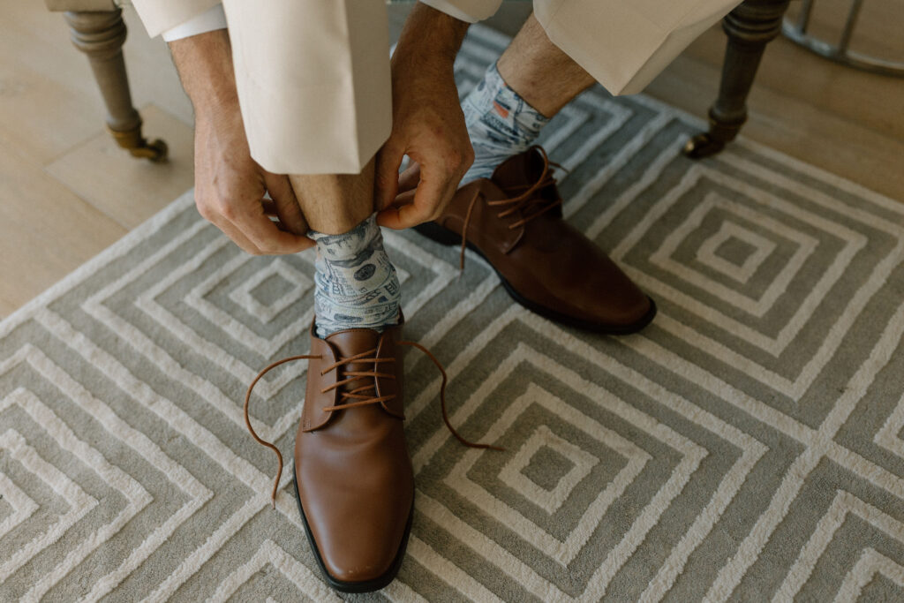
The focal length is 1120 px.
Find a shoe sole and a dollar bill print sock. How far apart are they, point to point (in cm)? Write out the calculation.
Shoe sole: pixel (533, 305), depth ≈ 118.0 cm
Dollar bill print sock: pixel (353, 280), depth ≈ 100.6 cm
Gap across the image ≈ 17.6 cm
Depth gap = 118.0 - 100.6 = 17.4 cm
Distance = √(gap across the image² + depth gap²) = √(17.6² + 17.4²) = 24.7 cm
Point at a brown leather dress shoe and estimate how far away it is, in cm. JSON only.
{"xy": [353, 455], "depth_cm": 101.5}
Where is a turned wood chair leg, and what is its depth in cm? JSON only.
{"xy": [113, 78], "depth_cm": 126.0}
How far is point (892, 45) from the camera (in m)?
1.53
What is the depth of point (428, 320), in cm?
118.9
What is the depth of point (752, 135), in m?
1.38
